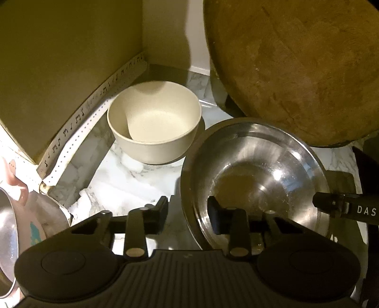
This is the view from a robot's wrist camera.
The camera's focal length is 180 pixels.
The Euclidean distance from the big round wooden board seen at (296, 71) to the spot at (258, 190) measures 15.3 cm.
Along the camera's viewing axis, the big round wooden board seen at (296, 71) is 16.7 cm out.
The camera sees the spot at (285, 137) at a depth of 20.0 cm.
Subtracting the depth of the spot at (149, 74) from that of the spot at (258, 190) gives -7.9 cm.
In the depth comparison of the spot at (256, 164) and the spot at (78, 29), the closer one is the spot at (78, 29).
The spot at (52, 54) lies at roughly 9.9 cm from the camera.
